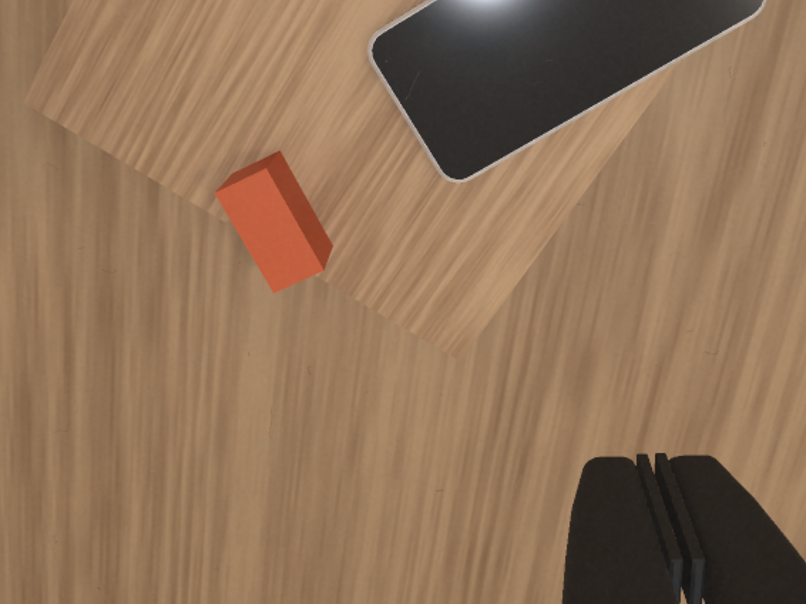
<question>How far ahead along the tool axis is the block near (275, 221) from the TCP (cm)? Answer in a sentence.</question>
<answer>Along the tool axis, the block near (275, 221) sits beyond the tool tip by 24.5 cm.</answer>
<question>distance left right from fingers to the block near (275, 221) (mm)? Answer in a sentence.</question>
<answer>The lateral offset of the block near (275, 221) from the gripper fingertips is 104 mm to the left.</answer>
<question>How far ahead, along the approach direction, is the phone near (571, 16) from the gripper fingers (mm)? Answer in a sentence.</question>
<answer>The along-axis distance from the fingertips to the phone near (571, 16) works out to 270 mm.</answer>
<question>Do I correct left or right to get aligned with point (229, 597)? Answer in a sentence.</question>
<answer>For alignment with point (229, 597), the direction of travel is left.</answer>
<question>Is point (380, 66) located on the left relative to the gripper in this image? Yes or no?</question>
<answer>yes</answer>
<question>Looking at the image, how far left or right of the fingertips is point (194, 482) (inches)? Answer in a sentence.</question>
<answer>The sideways correction needed to align the end effector with point (194, 482) is 6.3 in to the left.</answer>
